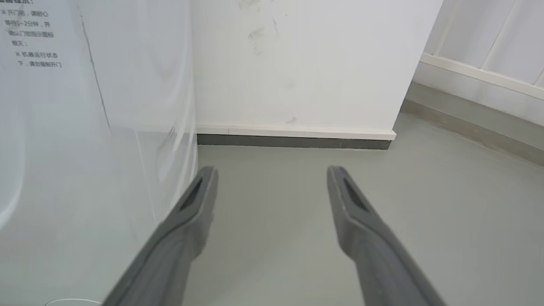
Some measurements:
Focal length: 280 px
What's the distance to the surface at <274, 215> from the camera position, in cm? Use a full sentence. The photo places the surface at <274, 215> at a depth of 72.8cm.
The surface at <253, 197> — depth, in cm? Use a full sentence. The estimated depth of the surface at <253, 197> from the camera is 77.9cm.
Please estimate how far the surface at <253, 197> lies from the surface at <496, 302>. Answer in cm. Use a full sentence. The surface at <496, 302> lies at a distance from the surface at <253, 197> of about 60.4cm.
